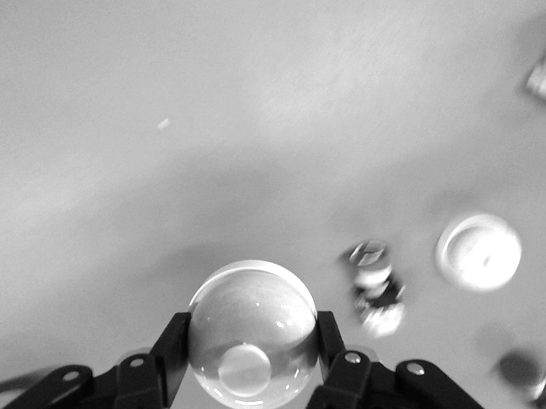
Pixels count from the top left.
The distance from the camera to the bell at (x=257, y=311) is 0.131m.
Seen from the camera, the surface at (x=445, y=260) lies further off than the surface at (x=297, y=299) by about 0.165m.
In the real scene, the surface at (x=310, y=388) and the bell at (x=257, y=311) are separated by 0.265m, point to point.
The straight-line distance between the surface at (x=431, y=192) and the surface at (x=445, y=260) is 0.065m.
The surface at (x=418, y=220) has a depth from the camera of 0.306m.
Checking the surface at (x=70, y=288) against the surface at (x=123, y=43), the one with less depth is the surface at (x=123, y=43).
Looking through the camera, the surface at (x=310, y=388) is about 0.345m away.
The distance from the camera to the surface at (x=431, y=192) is 0.300m.
